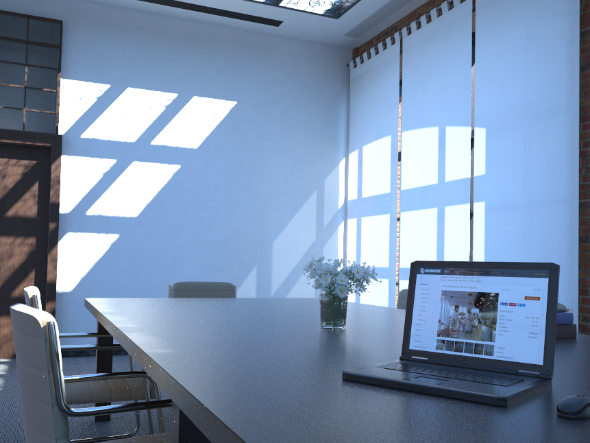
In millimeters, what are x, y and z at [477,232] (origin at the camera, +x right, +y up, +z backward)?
(1685, -105, -5582)

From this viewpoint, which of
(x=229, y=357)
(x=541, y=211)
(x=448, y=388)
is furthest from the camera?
(x=541, y=211)

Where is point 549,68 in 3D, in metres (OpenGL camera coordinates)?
(2.05, 1.23, -4.88)

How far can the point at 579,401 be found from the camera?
3.52ft

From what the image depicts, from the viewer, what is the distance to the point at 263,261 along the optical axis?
300 inches

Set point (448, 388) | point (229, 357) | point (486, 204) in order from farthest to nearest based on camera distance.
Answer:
point (486, 204), point (229, 357), point (448, 388)

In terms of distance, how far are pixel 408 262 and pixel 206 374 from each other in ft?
17.7

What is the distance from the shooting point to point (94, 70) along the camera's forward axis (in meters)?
6.98

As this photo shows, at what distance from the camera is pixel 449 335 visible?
4.99ft

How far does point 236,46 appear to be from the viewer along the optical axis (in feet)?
25.1

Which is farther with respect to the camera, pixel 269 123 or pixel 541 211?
pixel 269 123

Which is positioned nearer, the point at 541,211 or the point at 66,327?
the point at 541,211

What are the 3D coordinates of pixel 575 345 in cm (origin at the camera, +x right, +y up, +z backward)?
(99, -44, -212)

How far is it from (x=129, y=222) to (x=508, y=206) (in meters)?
4.16

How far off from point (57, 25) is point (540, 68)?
506 cm

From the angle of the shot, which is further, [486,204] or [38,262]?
[38,262]

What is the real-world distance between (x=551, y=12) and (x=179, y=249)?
4611 mm

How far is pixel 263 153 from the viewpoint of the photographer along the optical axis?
7.71 meters

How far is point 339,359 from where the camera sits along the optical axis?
169cm

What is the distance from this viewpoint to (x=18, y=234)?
6.63 m

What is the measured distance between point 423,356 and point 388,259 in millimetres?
5505

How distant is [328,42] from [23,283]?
476 centimetres

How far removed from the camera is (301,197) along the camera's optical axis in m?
7.88
